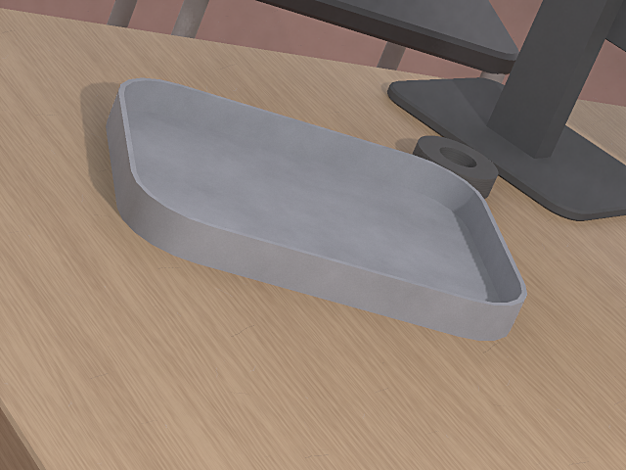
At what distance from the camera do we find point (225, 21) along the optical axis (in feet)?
12.711

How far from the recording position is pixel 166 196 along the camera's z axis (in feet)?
5.009

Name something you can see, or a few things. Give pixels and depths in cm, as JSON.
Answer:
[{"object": "tray", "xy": [309, 210], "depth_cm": 160.0}]

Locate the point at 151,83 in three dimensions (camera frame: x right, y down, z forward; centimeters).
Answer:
(-11.9, -11.1, 163.7)

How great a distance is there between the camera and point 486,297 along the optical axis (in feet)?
5.188

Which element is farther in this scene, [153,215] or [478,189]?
[478,189]

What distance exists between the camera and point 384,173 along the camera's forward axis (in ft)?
5.593

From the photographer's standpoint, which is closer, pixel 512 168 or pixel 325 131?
pixel 325 131

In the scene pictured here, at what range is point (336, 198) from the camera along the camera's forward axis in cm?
164.0

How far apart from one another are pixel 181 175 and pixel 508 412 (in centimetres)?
29.9

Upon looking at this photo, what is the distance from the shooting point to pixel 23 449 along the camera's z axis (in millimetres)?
1183

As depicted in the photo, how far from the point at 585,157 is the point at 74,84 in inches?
19.31

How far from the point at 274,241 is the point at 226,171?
0.323ft

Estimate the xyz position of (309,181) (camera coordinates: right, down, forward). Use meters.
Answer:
(-0.003, -0.039, 1.648)

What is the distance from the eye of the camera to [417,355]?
145.9 centimetres

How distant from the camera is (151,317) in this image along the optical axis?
53.71 inches

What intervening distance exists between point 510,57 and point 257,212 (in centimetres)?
119.2

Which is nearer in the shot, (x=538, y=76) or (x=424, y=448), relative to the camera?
(x=424, y=448)
